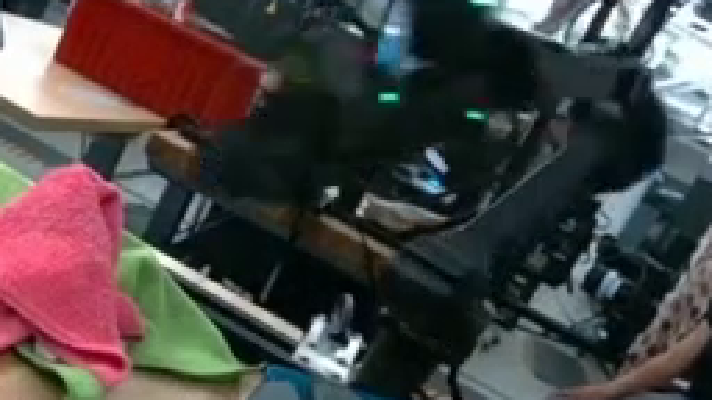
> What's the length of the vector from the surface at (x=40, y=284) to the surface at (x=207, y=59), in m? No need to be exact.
1.67 metres
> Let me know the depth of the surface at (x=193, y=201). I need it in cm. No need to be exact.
215 centimetres
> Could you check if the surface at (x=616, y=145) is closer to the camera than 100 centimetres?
Yes
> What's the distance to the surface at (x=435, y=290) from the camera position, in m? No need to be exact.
0.74 metres
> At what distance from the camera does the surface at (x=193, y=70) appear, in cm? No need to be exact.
219 centimetres
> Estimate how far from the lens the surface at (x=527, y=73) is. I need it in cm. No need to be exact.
66 centimetres
